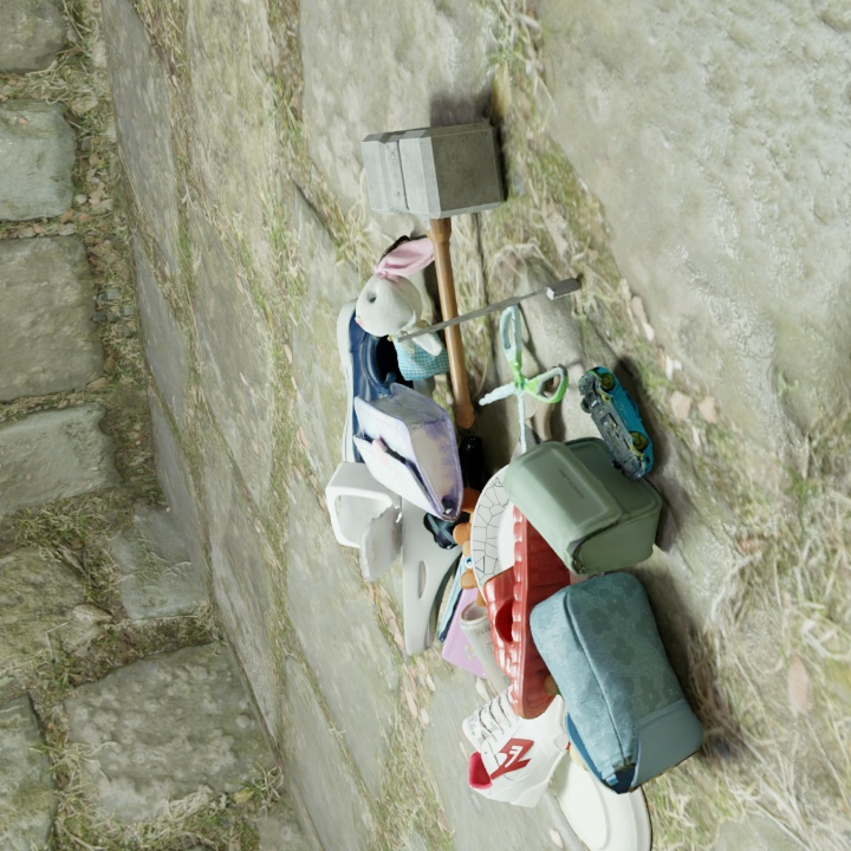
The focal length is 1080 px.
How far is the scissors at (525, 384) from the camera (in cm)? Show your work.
Edge pixels: (516, 304), (521, 453)
Real size across the line of sight ≈ 14.9 cm
Apparent size = sqrt((521 - 516)^2 + (453 - 304)^2) = 149 px
Depth = focal length * real size / apparent size = 1080 * 14.9 / 149 = 108.0 cm
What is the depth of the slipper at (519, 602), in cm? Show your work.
Edge pixels: (536, 531), (514, 711)
Real size across the line of sight ≈ 17.7 cm
Apparent size = sqrt((536 - 514)^2 + (711 - 531)^2) = 181 px
Depth = focal length * real size / apparent size = 1080 * 17.7 / 181 = 105.6 cm
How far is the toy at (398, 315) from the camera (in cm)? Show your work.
Edge pixels: (396, 240), (415, 385)
Real size across the line of sight ≈ 17.0 cm
Apparent size = sqrt((415 - 396)^2 + (385 - 240)^2) = 146 px
Depth = focal length * real size / apparent size = 1080 * 17.0 / 146 = 125.8 cm
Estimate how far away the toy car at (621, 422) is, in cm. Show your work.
Edge pixels: (586, 370), (649, 473)
Real size across the line of sight ≈ 10.6 cm
Apparent size = sqrt((649 - 586)^2 + (473 - 370)^2) = 121 px
Depth = focal length * real size / apparent size = 1080 * 10.6 / 121 = 94.6 cm
